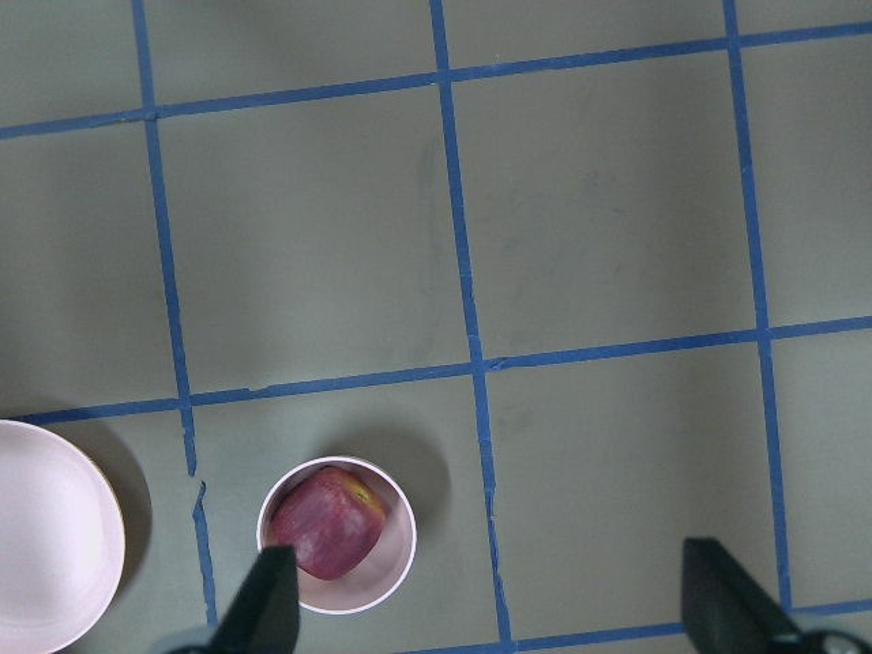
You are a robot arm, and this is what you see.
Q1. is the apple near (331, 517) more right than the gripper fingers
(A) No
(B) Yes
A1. (A) No

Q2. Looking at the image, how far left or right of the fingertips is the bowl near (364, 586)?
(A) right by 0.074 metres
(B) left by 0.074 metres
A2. (B) left by 0.074 metres

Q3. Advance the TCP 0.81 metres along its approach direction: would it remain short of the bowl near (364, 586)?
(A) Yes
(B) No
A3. (B) No

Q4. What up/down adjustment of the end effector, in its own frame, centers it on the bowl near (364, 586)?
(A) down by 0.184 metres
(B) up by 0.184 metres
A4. (A) down by 0.184 metres

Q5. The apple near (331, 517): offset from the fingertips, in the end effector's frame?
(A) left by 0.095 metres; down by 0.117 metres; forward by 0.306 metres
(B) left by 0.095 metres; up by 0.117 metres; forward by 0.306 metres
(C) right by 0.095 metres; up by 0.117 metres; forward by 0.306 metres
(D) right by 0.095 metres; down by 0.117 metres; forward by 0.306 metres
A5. (A) left by 0.095 metres; down by 0.117 metres; forward by 0.306 metres

